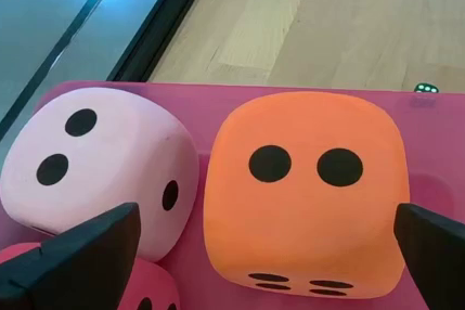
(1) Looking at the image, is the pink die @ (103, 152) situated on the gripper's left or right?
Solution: My answer: left.
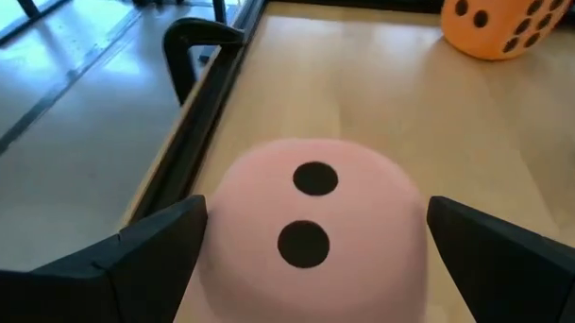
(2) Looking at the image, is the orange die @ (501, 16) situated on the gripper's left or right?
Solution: My answer: right.
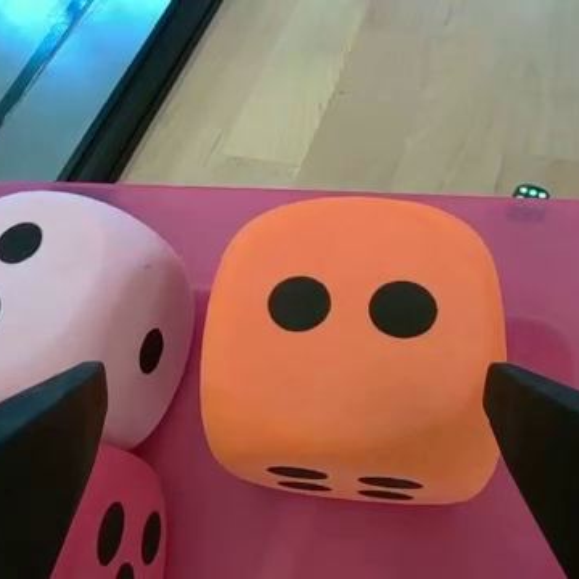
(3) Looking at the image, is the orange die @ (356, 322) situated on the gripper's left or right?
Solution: My answer: right.
